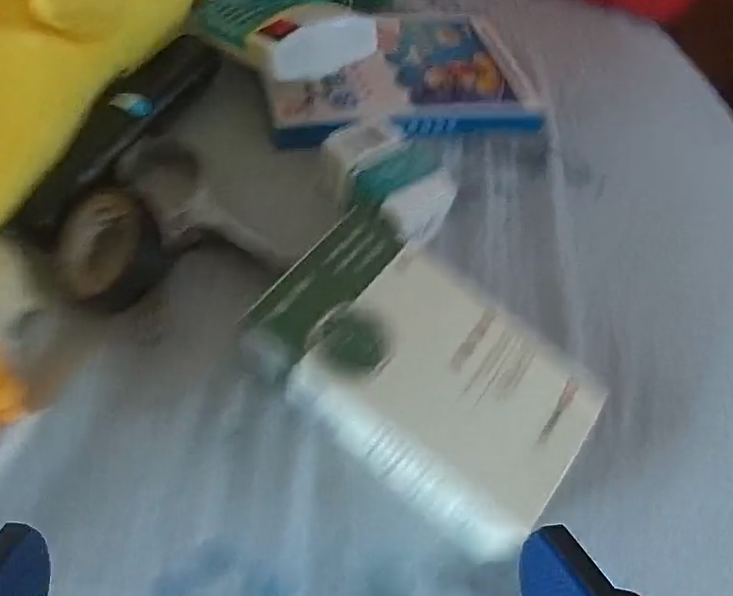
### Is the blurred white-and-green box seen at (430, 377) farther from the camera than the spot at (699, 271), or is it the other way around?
spot at (699, 271)

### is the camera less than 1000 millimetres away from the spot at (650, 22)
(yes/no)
Yes.

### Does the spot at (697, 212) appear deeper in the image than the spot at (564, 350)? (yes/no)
Yes.

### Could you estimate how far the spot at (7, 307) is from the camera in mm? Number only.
225

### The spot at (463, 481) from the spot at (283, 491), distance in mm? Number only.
75

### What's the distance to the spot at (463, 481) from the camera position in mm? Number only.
208

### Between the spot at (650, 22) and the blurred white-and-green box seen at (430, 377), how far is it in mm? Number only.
475

